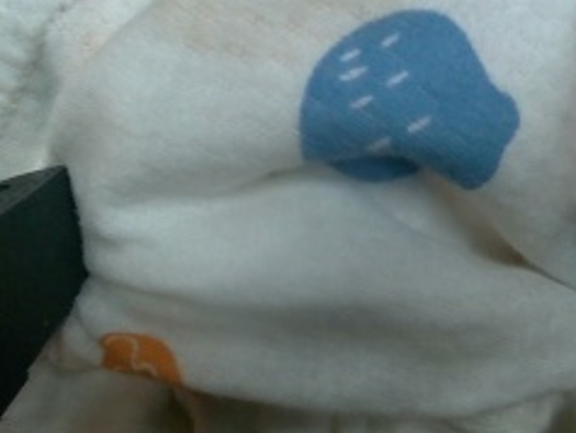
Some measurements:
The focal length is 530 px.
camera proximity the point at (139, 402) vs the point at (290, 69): the point at (290, 69)
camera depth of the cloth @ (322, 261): 6.3 centimeters
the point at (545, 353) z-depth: 6.8 centimeters
